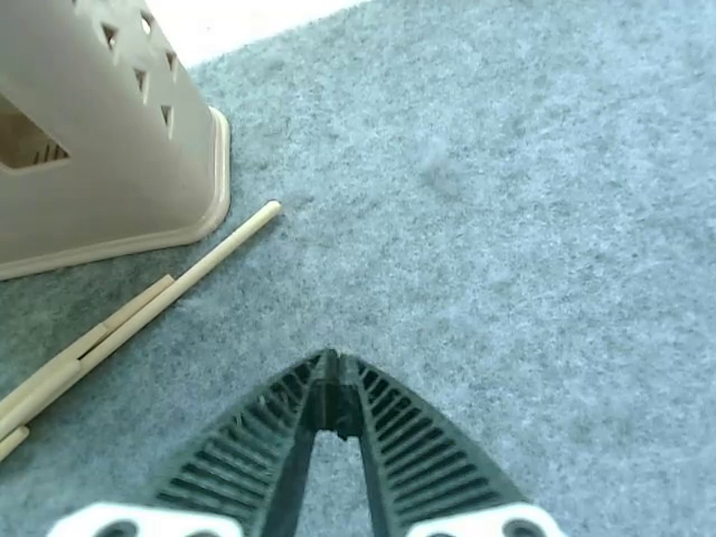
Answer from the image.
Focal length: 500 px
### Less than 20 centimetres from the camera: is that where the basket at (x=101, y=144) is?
yes

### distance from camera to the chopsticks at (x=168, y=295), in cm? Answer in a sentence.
The chopsticks at (x=168, y=295) sits 19.2 centimetres from the camera.

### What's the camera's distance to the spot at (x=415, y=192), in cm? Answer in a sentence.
The range from the camera to the spot at (x=415, y=192) is 20.2 centimetres.

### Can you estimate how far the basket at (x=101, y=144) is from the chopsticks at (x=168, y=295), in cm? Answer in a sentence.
The distance from the chopsticks at (x=168, y=295) to the basket at (x=101, y=144) is 6.1 centimetres.

